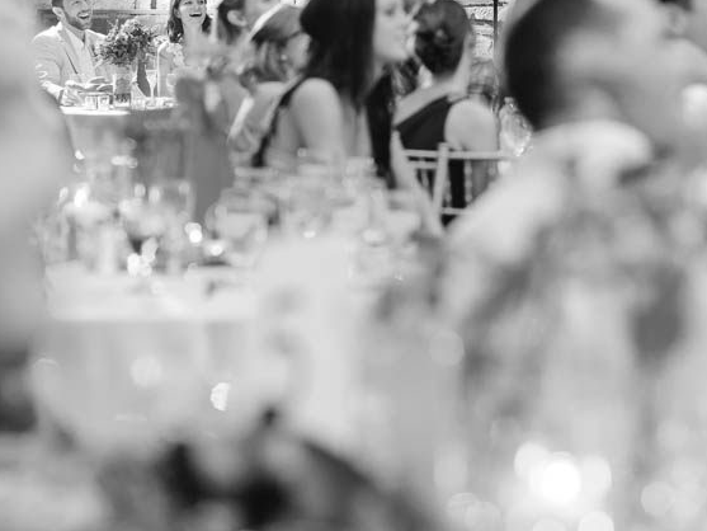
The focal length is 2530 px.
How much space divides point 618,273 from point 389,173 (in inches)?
123

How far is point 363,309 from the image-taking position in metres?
2.44

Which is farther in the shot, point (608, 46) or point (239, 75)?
point (239, 75)

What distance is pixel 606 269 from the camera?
6.96 feet

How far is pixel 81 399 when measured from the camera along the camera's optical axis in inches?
89.4

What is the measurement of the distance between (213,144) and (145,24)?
930cm

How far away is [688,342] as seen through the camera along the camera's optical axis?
2.18m

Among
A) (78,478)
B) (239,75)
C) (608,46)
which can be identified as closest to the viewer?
(78,478)

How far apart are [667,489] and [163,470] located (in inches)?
25.2

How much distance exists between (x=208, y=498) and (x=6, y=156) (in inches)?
15.2

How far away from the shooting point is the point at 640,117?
2.86 metres

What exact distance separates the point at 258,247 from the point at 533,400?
1.69m

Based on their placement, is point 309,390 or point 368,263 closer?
point 309,390

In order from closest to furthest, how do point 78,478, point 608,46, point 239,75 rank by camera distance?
1. point 78,478
2. point 608,46
3. point 239,75

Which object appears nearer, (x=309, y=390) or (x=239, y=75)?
(x=309, y=390)

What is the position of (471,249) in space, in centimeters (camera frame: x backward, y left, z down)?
(-224, -10, -1)

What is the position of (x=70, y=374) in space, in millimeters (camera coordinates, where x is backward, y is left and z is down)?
(-2273, 255, 98)

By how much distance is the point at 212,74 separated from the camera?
5.54 meters

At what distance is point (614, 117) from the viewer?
112 inches

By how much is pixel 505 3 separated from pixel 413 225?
31.7ft

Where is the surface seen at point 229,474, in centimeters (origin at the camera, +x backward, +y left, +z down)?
(-170, 8, 14)

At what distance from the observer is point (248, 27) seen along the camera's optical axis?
28.3ft

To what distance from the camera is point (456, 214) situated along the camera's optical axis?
5.94 meters
